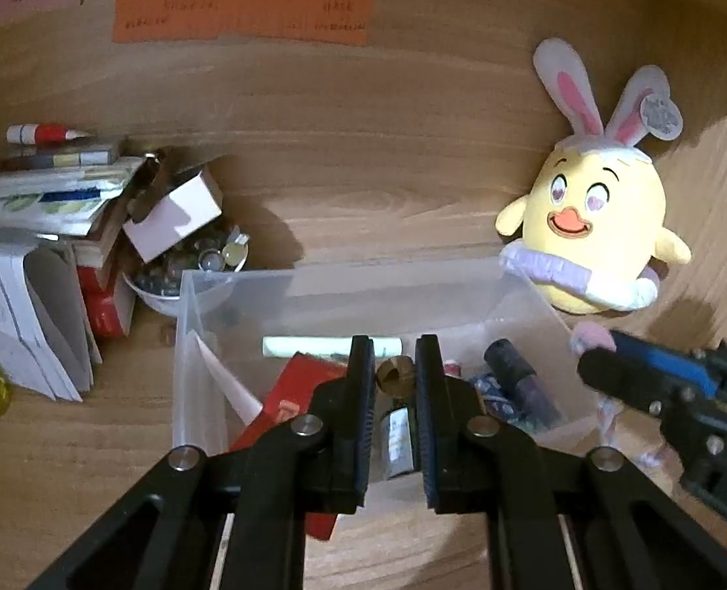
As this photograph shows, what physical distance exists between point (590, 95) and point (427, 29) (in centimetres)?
17.8

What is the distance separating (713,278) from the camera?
292 mm

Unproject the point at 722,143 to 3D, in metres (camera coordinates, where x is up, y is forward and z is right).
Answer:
(0.136, 0.253, 0.349)

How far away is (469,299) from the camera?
34.2 centimetres

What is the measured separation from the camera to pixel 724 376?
4.68 inches

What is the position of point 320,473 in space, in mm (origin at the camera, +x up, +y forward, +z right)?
(-36, 75, -9)

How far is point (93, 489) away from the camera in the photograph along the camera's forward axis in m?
0.20

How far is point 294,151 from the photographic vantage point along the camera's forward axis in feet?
1.09

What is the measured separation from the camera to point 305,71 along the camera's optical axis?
0.29 metres

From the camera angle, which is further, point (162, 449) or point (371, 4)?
point (371, 4)

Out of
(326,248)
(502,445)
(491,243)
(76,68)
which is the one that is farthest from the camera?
(491,243)

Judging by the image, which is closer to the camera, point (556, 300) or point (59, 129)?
point (59, 129)

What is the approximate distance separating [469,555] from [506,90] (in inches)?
15.51

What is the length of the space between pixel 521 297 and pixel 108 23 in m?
0.40

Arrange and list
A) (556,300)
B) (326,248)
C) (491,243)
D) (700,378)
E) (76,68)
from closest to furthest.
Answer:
(700,378)
(76,68)
(556,300)
(326,248)
(491,243)

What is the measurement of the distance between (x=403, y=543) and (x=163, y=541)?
0.672ft

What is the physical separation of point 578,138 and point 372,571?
0.41 metres

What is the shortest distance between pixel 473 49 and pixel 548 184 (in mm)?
153

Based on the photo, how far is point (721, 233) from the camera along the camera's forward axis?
27.6cm

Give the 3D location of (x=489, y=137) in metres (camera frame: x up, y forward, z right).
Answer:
(0.159, 0.371, 0.127)

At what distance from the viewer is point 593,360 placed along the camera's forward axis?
0.14m

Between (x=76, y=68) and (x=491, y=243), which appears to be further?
(x=491, y=243)

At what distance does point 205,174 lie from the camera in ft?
0.91
